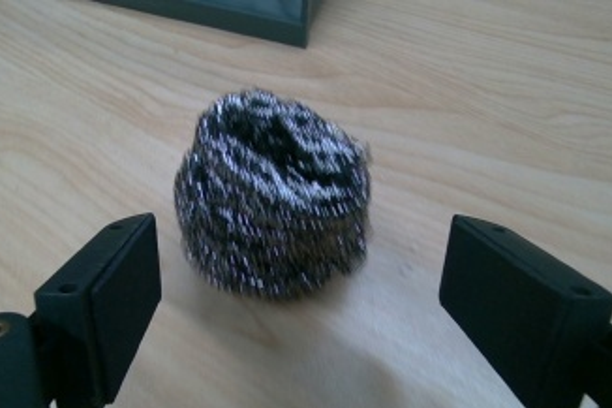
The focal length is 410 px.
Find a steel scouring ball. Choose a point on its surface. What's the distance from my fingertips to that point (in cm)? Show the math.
Where the fingertips would meet: pixel (300, 249), depth ≈ 11.2 cm
Steel scouring ball: pixel (273, 181), depth ≈ 10.5 cm
Forward = object depth - fingertip depth = 10.5 - 11.2 = -0.7 cm
Right of the fingertips ≈ -0.7 cm
Down from the fingertips ≈ -1.8 cm
Distance = √(forward² + right² + down²) = √((-0.7)² + (-0.7)² + (-1.8)²) = 2.1 cm
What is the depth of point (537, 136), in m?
0.175
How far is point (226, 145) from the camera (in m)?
0.109
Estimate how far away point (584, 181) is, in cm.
16.1
